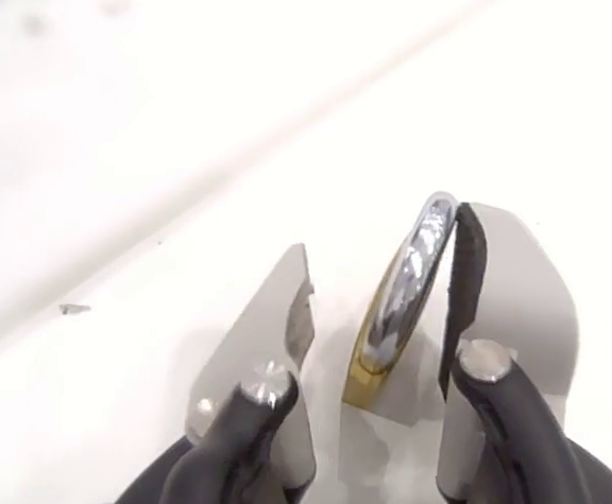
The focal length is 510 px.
the point at [363, 211] range from camera:
16.3 cm
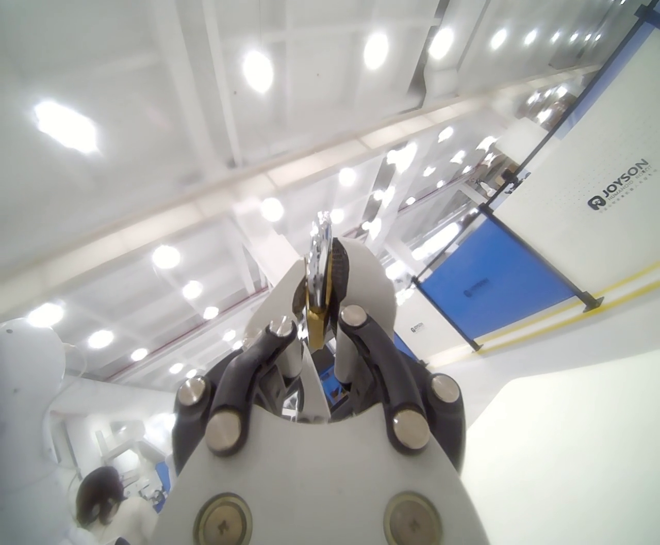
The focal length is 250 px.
the point at [279, 267] range from camera:
291.6 cm
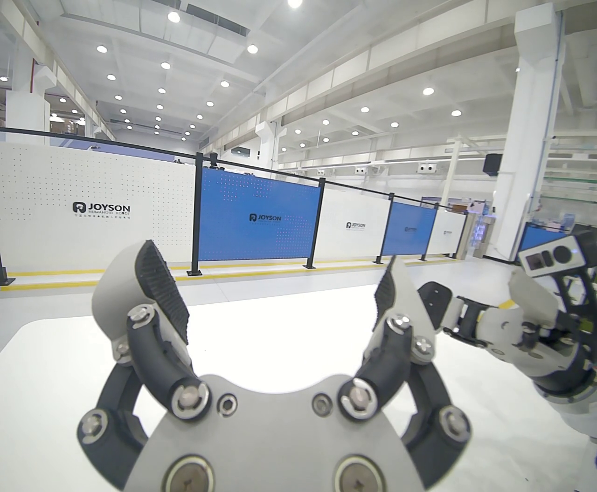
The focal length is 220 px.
the point at [309, 370] range from camera:
36.9 cm
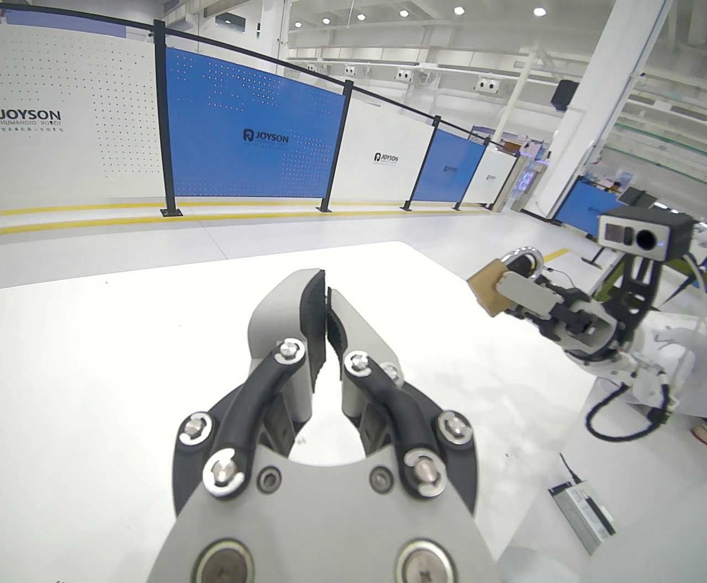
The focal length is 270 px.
the point at [100, 549] range from camera:
17.6 cm
